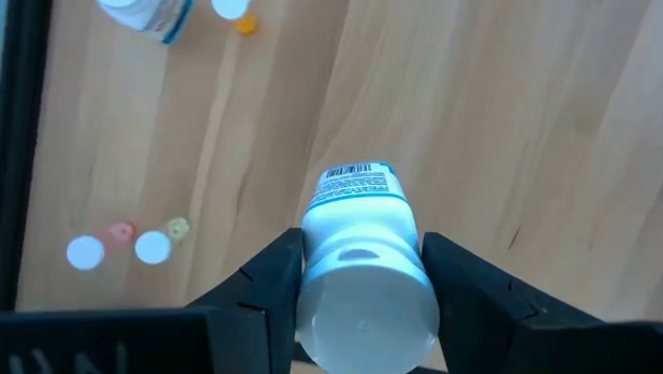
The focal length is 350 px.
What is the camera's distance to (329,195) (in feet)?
0.39

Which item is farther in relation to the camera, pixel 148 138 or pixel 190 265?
pixel 190 265

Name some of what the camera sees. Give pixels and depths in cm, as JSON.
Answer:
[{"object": "white medicine bottle", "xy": [362, 264], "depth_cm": 8.4}]

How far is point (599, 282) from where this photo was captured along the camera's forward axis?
0.38 meters

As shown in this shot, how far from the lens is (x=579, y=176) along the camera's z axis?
35.6 cm

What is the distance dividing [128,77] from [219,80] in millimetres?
82

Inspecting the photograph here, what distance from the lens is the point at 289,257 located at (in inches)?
3.27

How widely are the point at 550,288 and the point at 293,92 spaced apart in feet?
1.15

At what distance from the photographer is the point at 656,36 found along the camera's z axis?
1.090 ft

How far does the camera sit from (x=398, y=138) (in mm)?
296

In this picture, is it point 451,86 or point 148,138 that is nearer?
point 451,86

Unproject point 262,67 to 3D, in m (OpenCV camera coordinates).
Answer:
(-0.064, -0.111, 0.322)

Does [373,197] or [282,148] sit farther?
[282,148]

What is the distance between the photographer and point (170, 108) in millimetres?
326

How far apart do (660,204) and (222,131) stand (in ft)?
1.54

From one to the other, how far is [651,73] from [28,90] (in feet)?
1.93

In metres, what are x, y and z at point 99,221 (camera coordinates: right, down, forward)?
(-0.229, 0.034, 0.343)

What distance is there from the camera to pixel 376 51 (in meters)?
0.28
